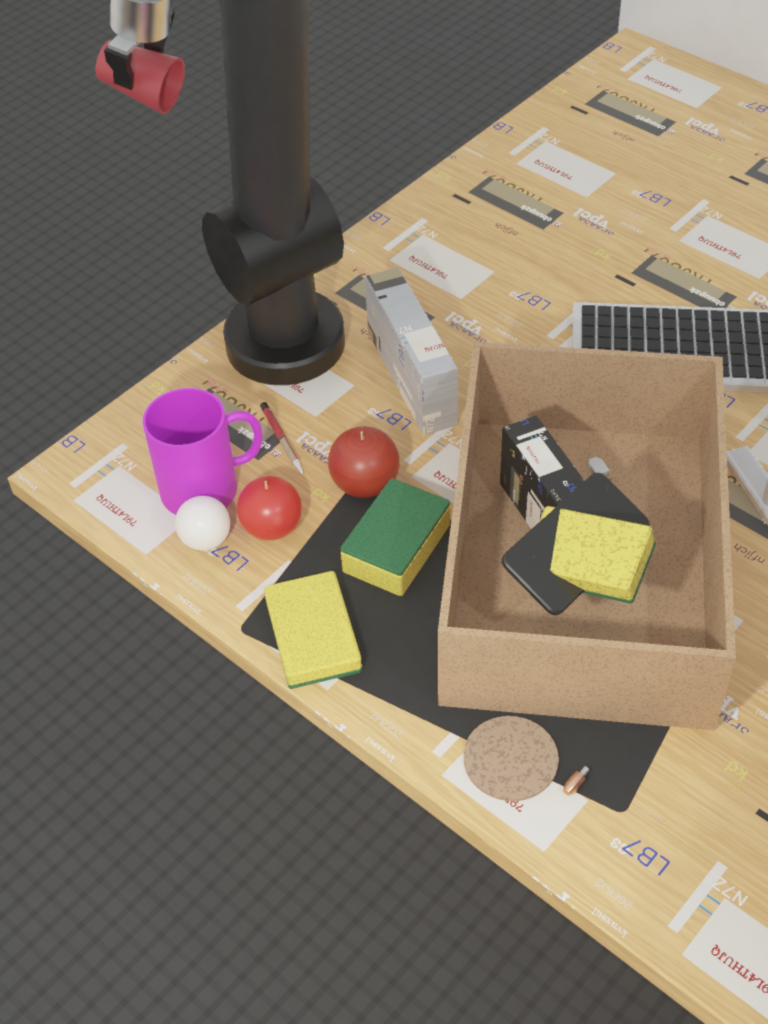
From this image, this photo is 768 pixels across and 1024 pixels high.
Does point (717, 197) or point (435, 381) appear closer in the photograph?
point (435, 381)

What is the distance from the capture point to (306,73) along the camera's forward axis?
132.7cm

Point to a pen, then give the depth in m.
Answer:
(281, 435), 1.539 m

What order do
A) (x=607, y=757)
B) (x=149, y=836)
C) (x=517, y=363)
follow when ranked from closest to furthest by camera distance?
(x=607, y=757), (x=517, y=363), (x=149, y=836)

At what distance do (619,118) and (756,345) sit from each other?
497 millimetres

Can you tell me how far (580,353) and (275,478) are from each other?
13.64 inches

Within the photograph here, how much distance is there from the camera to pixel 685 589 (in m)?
1.389

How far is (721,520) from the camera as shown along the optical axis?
51.04 inches

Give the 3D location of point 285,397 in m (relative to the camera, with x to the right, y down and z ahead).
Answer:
(-0.114, -0.132, 1.591)

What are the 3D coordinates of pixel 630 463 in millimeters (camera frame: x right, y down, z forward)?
(269, -53, 1502)

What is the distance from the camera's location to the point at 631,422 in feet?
4.977

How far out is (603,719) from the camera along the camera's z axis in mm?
1296

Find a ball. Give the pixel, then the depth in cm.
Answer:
(202, 523), 140.7 cm

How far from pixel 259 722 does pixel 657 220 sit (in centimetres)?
111.9

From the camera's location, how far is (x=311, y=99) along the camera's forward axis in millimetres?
3617

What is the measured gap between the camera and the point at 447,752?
1.281 meters

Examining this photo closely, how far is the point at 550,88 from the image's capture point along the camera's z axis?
1.979 meters

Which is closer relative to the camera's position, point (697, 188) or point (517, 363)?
point (517, 363)

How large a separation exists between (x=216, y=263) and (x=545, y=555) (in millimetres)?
530
